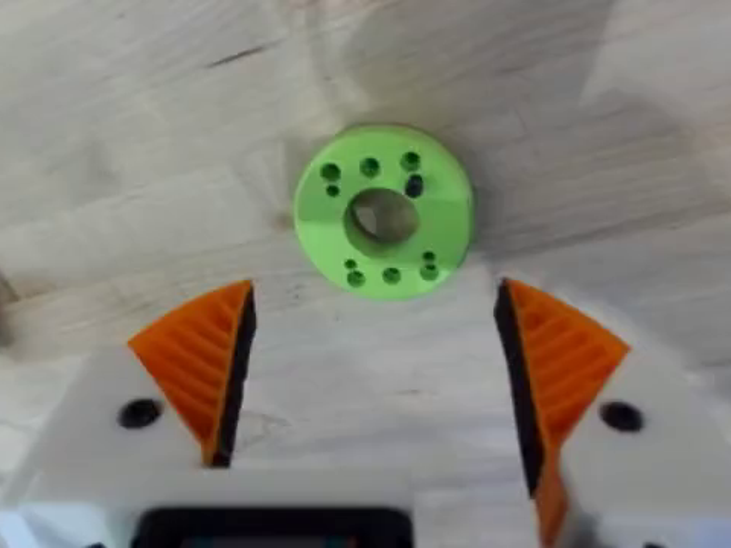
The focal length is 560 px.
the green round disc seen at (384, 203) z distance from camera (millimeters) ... 284
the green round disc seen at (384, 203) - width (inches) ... 3.4
